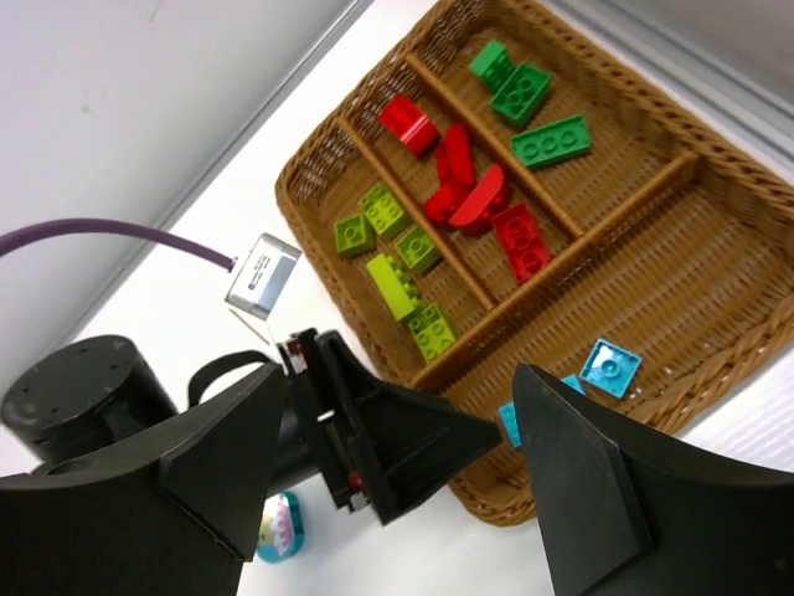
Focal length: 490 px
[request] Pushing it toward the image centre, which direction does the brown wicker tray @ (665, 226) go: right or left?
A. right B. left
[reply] B
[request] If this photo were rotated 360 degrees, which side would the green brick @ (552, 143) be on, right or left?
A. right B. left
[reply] A
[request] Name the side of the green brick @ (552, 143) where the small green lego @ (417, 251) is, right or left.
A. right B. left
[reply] B
